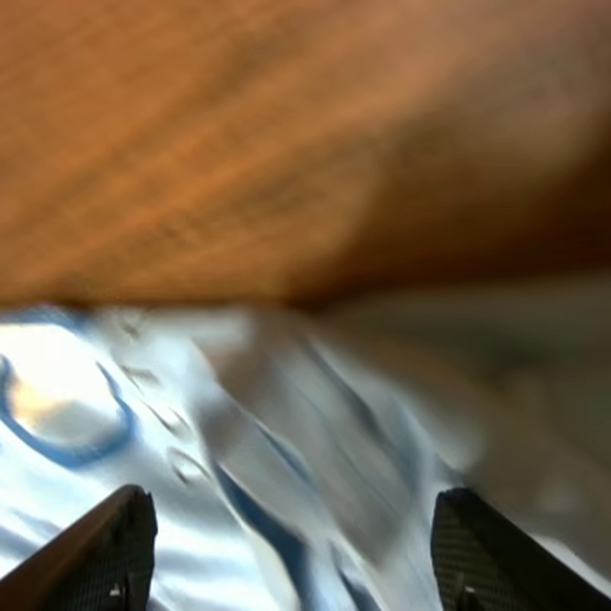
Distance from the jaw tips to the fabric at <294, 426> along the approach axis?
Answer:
1.7in.
